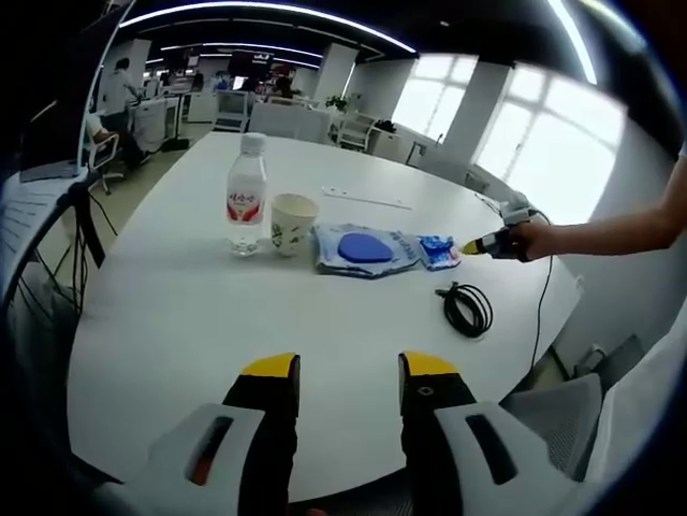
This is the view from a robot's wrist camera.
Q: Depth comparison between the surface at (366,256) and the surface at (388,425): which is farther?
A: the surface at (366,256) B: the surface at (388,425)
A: A
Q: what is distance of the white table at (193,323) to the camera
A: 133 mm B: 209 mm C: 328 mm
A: B
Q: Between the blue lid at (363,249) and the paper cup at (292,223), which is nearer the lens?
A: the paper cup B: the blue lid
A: A
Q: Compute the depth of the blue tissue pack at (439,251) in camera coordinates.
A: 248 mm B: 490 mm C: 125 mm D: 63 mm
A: B
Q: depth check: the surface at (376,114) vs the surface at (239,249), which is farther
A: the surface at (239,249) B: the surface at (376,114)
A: B
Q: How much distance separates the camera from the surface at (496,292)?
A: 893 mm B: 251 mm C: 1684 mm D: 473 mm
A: D
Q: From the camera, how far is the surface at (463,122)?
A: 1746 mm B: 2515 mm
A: B
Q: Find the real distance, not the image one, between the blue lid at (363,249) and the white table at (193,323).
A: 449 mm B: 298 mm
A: B
